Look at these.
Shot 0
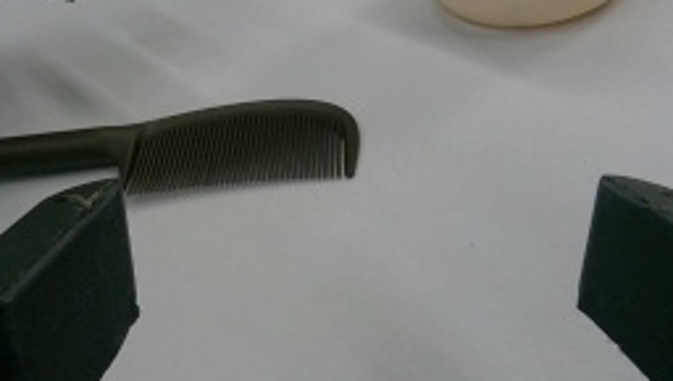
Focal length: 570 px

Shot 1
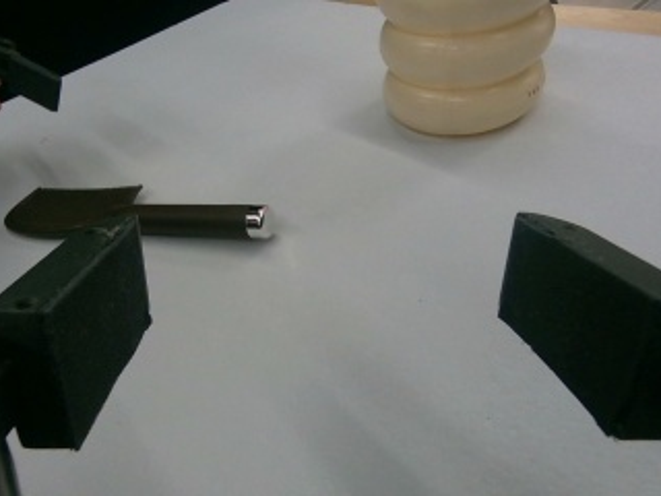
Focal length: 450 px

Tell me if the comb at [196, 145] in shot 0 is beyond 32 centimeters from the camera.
No.

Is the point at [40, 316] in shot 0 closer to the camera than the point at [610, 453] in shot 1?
Yes.

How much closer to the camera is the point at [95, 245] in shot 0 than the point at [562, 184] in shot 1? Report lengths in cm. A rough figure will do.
16

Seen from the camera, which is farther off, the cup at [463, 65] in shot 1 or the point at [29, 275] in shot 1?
cup at [463, 65] in shot 1

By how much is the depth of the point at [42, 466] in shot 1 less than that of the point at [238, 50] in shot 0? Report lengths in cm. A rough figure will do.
15

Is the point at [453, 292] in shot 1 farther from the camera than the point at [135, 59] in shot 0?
No.

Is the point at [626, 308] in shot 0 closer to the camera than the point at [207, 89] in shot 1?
Yes.

